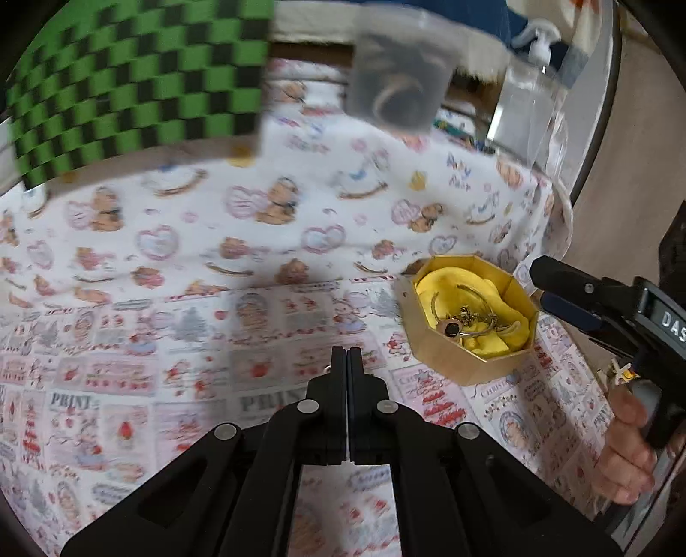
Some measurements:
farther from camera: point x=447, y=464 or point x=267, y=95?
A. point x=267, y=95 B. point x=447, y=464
A

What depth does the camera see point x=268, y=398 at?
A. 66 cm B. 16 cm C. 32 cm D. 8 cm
B

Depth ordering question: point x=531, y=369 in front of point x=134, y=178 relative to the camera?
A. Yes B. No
B

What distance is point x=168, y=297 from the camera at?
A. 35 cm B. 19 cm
B

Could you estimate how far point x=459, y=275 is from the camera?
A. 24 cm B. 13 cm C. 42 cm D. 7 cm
A

